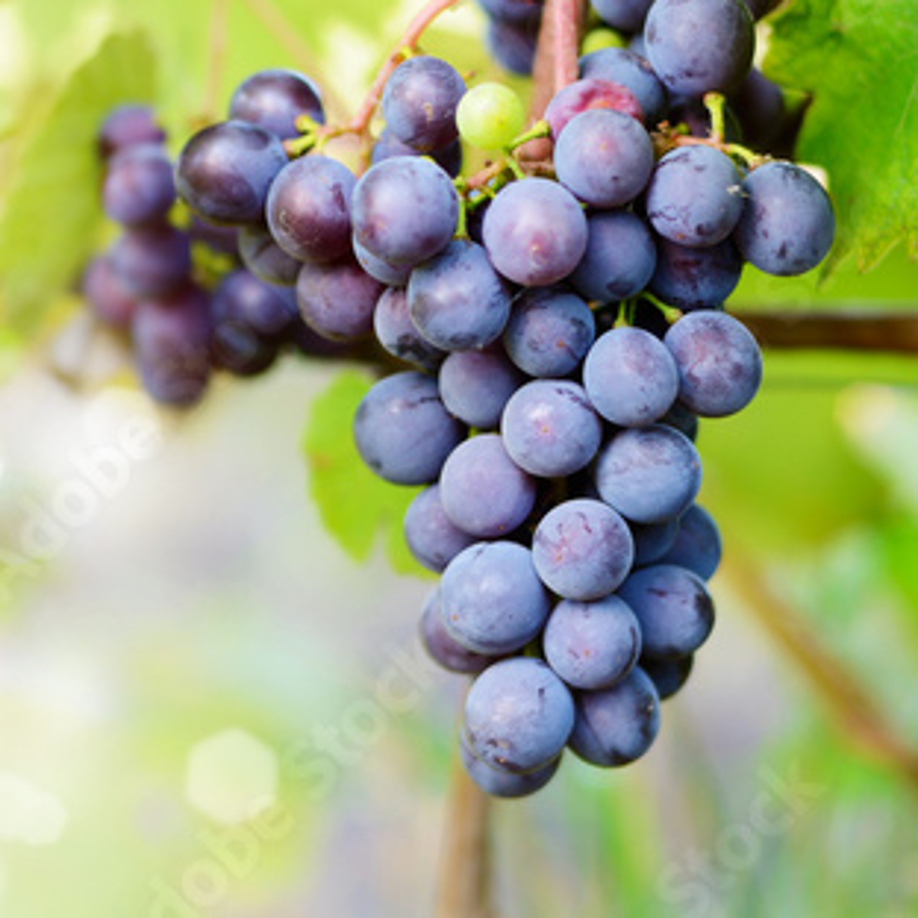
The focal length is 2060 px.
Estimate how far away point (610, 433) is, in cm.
31.0
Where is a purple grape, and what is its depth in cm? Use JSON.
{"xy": [486, 489], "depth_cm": 31.2}
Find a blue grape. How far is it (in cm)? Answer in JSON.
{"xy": [175, 348], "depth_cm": 41.9}
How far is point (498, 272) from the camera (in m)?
0.301
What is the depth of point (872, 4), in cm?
33.0
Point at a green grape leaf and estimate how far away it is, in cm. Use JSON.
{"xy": [39, 210], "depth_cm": 42.3}
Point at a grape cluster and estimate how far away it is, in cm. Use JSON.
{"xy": [536, 351], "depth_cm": 30.7}
